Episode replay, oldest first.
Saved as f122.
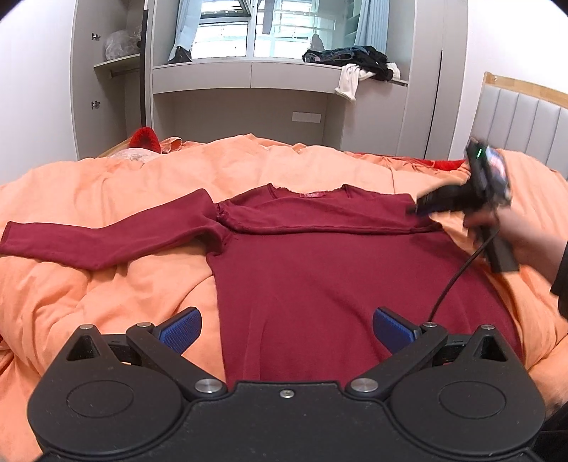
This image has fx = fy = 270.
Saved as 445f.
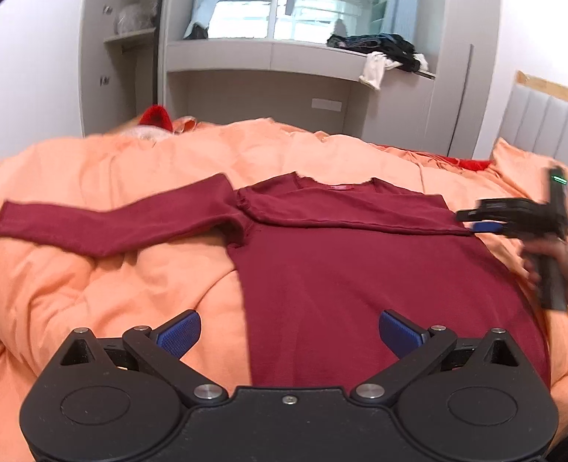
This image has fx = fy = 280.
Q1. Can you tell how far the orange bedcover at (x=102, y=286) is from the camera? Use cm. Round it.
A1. 27

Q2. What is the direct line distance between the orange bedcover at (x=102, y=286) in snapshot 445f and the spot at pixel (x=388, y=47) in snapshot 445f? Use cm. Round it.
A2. 198

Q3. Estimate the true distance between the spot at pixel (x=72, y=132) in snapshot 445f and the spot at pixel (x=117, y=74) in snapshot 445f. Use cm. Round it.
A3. 66

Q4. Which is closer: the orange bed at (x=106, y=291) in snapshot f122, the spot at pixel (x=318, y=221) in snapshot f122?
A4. orange bed at (x=106, y=291) in snapshot f122

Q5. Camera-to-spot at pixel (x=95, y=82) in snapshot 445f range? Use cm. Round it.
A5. 137

